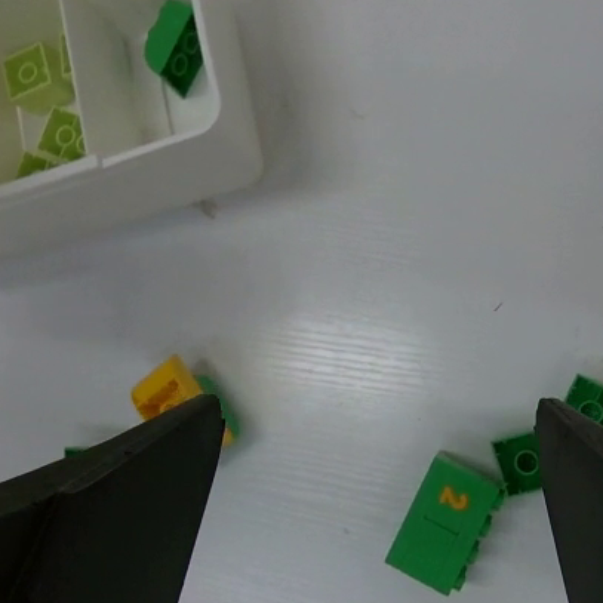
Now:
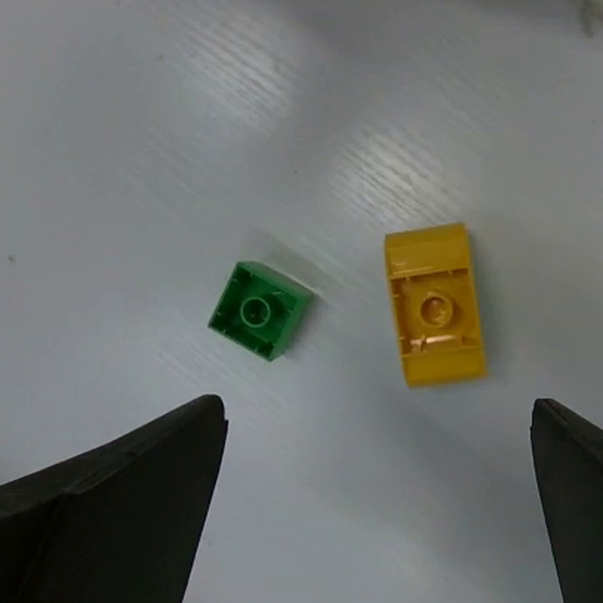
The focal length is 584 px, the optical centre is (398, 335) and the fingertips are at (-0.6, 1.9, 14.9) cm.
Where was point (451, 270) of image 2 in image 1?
[167, 383]
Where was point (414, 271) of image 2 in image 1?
[148, 396]
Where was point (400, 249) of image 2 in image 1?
[140, 390]
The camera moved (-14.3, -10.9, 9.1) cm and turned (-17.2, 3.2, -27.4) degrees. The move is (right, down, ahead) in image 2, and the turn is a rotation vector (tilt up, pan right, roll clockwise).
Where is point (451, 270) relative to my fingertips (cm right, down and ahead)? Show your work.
Same point in image 1: (167, 383)
Lens distortion: small
Without the rotation = (167, 383) rotated by (17.2, -3.2, 27.4) degrees = (164, 81)
Disparity in x = 164 - 451 = -287 px
Pixels from centre = 164 - 398 = -234 px
Depth = (focal length * move right - pixels from centre * move ahead) / disparity = (584 * (-14.3) - (-234) * 9.1) / (-287) = (-8351.2 - (-2129.4)) / (-287) = -6221.8 / (-287) = 21.7 cm
Right of the camera = (x - centre x) * depth / focal length = (451 - 398) * 21.7 / 584 = 2.0 cm
Down from the camera = (y - centre y) * depth / focal length = (270 - 335) * 21.7 / 584 = -2.4 cm
Offset = (right, down, depth) - fingertips = (2.0, -2.4, 21.7) - (-0.6, 1.9, 14.9) = (2.6, -4.3, 6.8) cm
If I closed now, would that point be between the fingertips? no
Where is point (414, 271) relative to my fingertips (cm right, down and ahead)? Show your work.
Same point in image 1: (148, 396)
Lens distortion: small
Without the rotation = (148, 396) rotated by (17.2, -3.2, 27.4) degrees = (140, 84)
Disparity in x = 140 - 414 = -274 px
Pixels from centre = 140 - 398 = -258 px
Depth = (focal length * move right - pixels from centre * move ahead) / disparity = (584 * (-14.3) - (-258) * 9.1) / (-274) = (-8351.2 - (-2347.8)) / (-274) = -6003.4 / (-274) = 21.9 cm
Right of the camera = (x - centre x) * depth / focal length = (414 - 398) * 21.9 / 584 = 0.6 cm
Down from the camera = (y - centre y) * depth / focal length = (271 - 335) * 21.9 / 584 = -2.4 cm
Offset = (right, down, depth) - fingertips = (0.6, -2.4, 21.9) - (-0.6, 1.9, 14.9) = (1.2, -4.3, 7.0) cm
If I closed now, would that point be between the fingertips? no
